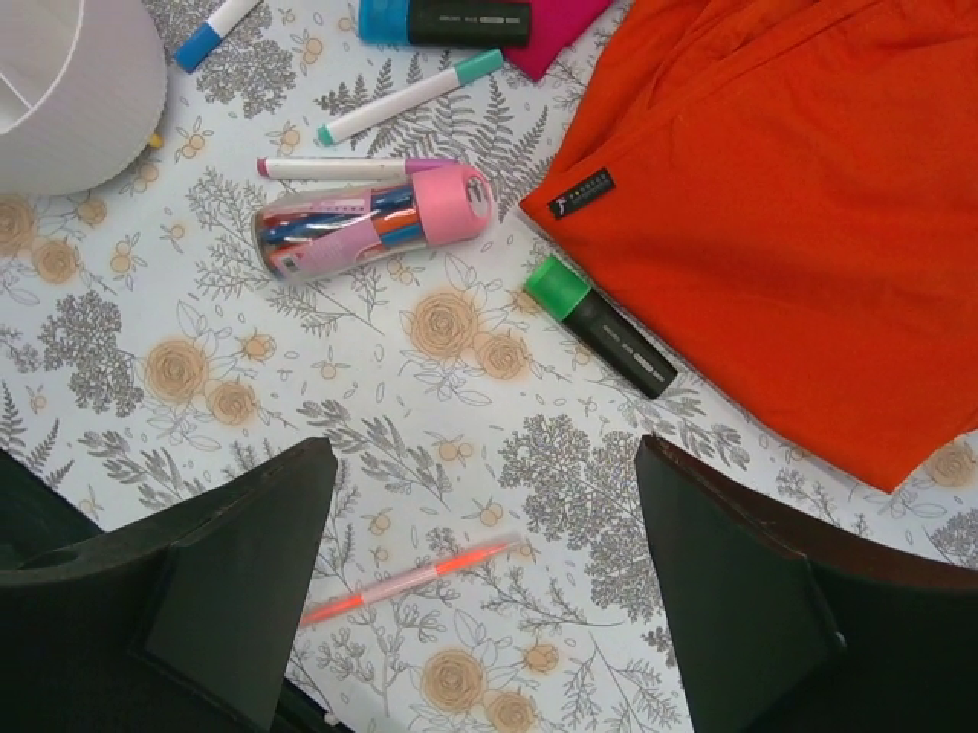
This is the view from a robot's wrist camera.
Question: Give the lateral move that would center the gripper on the green-capped marker located at <601, 322>.
Answer: Right: 6.6 cm

Question: State the lateral offset of the orange cloth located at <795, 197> with respect to the gripper tips.
Answer: Right: 16.9 cm

Question: Estimate the camera's range to the blue-capped marker located at <442, 22>.
Answer: 35.4 cm

Question: The thin orange pen closer than 32 cm to the fingertips? Write 1 for yes and 0 for no.
Answer: 1

